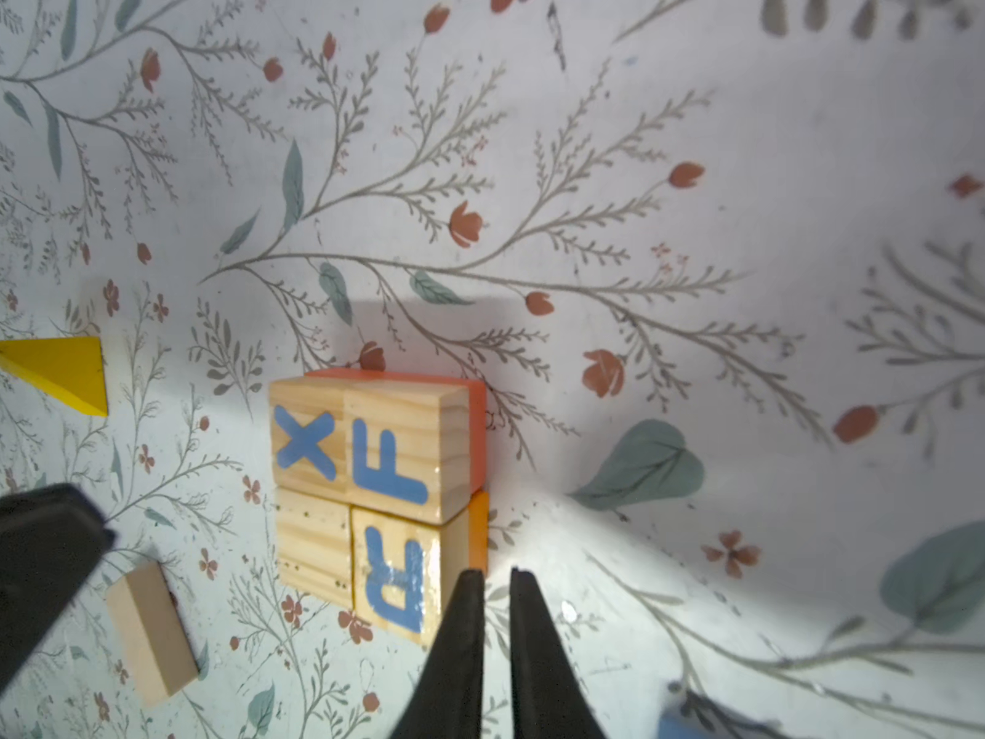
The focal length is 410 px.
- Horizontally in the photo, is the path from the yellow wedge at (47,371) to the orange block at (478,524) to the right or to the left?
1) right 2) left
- 1
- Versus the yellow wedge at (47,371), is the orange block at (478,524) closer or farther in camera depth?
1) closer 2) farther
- 1
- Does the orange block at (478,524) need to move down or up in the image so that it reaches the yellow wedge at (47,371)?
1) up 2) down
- 1
